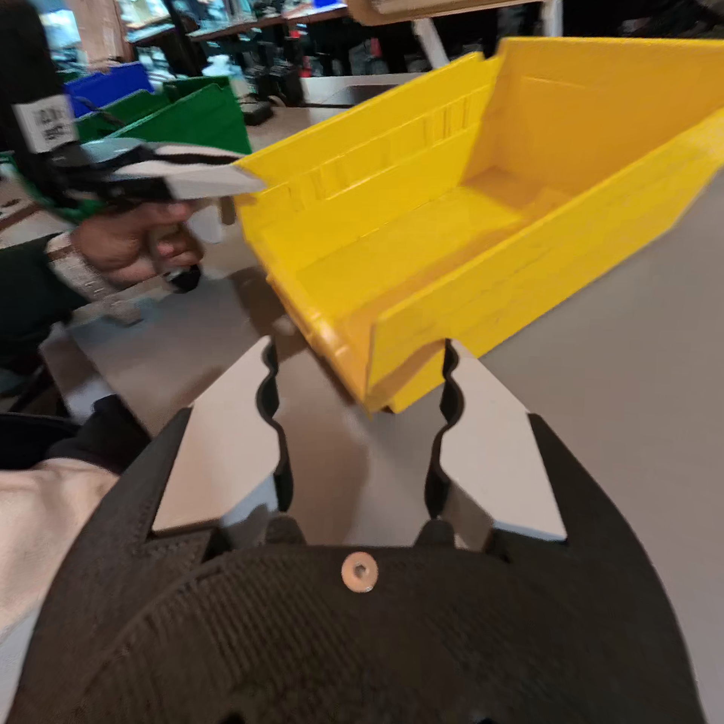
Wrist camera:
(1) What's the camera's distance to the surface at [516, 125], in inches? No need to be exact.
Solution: 11
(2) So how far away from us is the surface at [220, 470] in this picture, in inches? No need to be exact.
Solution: 3
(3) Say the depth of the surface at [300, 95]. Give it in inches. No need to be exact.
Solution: 26
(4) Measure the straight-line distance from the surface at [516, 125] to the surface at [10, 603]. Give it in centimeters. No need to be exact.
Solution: 50
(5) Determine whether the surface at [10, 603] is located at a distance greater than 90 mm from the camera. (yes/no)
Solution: yes
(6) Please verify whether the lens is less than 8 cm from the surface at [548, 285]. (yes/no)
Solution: no
